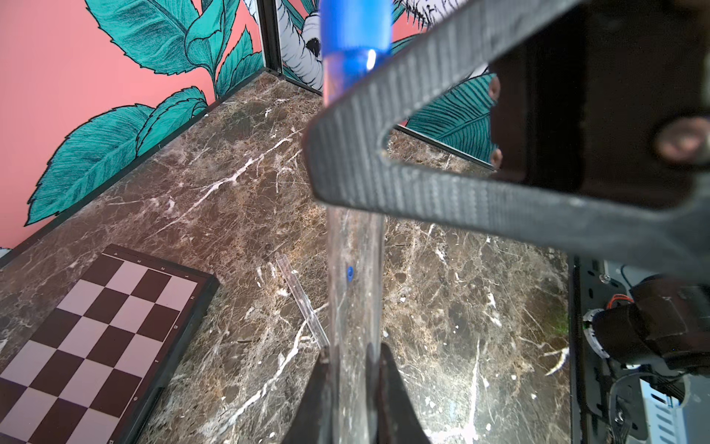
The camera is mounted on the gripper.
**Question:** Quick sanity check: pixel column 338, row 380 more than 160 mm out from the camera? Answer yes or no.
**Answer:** No.

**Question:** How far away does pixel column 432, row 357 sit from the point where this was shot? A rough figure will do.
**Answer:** 320 mm.

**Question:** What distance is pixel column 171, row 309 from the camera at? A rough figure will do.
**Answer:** 289 mm.

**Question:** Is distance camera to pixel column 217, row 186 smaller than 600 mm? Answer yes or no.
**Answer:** Yes.

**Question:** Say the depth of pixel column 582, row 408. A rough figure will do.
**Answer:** 309 mm.

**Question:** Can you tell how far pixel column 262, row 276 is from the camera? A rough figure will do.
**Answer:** 349 mm.

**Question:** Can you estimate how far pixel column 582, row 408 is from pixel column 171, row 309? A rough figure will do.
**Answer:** 512 mm.

